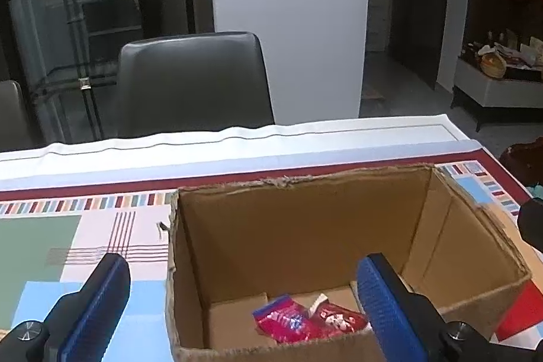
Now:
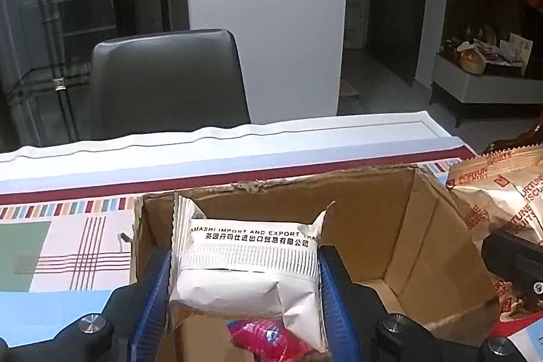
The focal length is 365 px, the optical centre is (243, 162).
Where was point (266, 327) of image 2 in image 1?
[290, 315]
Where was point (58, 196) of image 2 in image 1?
[87, 191]
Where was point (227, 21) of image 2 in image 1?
[252, 23]
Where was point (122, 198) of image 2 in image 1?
[151, 194]
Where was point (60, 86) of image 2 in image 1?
[85, 85]
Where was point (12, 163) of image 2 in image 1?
[41, 159]
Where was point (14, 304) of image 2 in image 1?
[45, 293]
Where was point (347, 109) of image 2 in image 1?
[369, 112]
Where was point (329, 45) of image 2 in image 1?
[352, 48]
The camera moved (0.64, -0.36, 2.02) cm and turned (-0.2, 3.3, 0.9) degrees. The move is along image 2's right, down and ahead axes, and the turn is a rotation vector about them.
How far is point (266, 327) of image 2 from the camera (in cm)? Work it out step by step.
In image 1: (290, 315)
Lens distortion: too large to triangulate
Estimated depth ≈ 28.1 cm
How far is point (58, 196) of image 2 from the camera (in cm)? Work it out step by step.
In image 1: (87, 191)
Lens distortion: too large to triangulate
Estimated depth ≈ 49.5 cm
